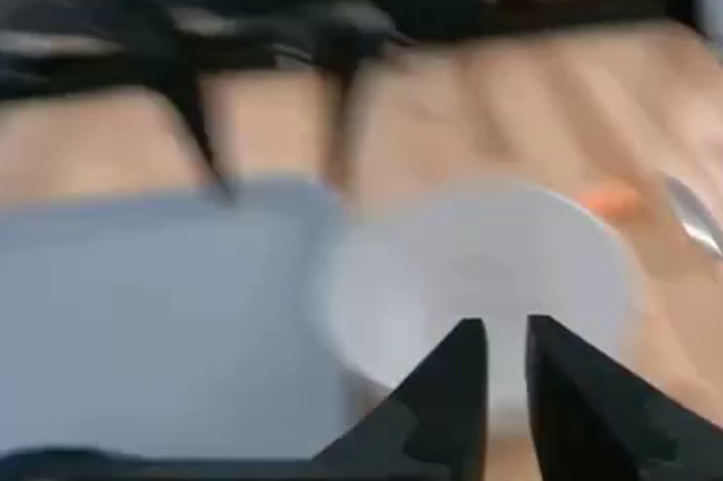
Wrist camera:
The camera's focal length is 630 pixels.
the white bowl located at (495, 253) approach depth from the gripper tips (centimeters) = 24.7
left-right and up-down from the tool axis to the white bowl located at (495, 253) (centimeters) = right by 1.3, down by 8.0
